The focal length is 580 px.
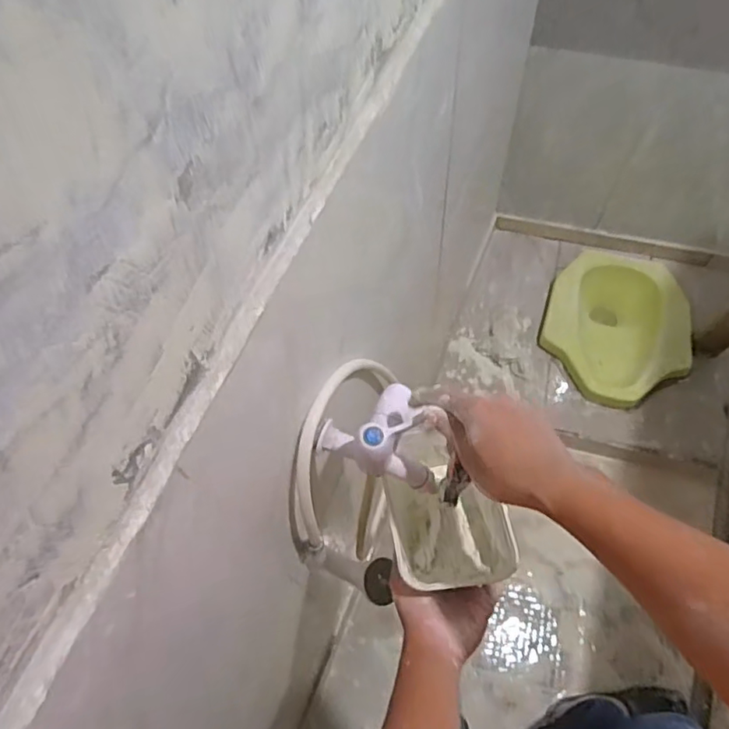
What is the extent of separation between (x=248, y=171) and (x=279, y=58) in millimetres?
71

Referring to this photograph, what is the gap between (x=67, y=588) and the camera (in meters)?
0.311

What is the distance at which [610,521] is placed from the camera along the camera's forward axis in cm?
37.9

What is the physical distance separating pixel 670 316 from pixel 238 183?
1451 millimetres

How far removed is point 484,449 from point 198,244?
0.867 ft

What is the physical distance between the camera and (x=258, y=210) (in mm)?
386

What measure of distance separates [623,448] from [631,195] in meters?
0.669

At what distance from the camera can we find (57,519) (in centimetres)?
28.8

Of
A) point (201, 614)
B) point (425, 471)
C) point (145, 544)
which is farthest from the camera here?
point (425, 471)

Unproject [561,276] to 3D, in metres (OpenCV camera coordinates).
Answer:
(0.534, -0.238, 1.570)

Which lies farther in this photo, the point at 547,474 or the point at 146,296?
the point at 547,474

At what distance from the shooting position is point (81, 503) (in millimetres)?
301

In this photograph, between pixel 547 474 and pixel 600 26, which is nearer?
pixel 547 474

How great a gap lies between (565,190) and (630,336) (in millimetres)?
429

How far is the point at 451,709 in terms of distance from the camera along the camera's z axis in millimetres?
506

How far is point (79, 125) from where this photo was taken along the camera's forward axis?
229mm

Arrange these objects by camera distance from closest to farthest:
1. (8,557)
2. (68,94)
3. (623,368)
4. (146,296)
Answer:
(68,94), (8,557), (146,296), (623,368)

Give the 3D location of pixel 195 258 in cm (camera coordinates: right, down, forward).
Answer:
(-9.7, -6.1, 33.3)

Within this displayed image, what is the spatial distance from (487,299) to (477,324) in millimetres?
76

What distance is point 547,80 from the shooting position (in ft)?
4.366

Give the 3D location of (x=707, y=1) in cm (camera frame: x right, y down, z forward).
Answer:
(69.9, -73.9, 117.7)

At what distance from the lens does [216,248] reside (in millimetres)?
350

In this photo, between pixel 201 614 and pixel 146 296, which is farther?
pixel 201 614
